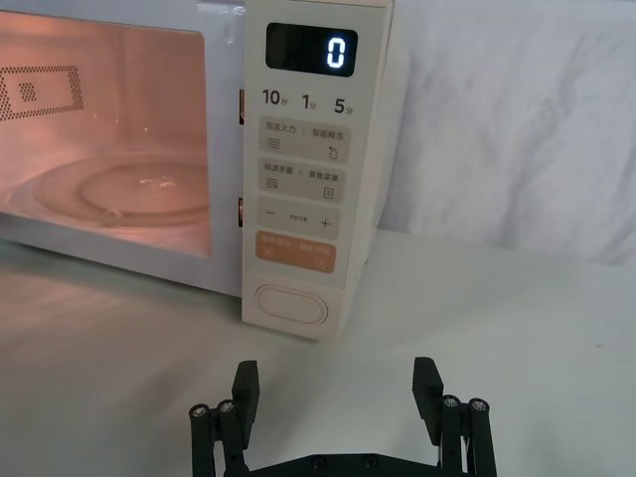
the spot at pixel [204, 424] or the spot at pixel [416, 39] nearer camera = spot at pixel [204, 424]
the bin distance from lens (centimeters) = Bin not visible.
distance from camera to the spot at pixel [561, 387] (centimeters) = 30.5
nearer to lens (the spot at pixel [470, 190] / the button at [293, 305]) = button at [293, 305]
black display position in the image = [311, 48]
